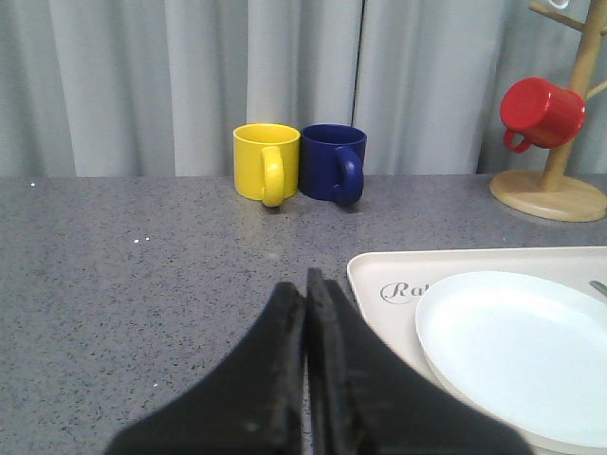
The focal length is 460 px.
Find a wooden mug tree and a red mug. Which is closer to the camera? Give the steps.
Wooden mug tree: at (560, 181), depth ≈ 63.8 cm
Red mug: at (542, 113), depth ≈ 53.2 cm
Comparison: 53.2 < 63.8
Answer: red mug
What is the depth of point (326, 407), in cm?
8.6
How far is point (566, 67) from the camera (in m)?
0.663
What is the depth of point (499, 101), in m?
0.694
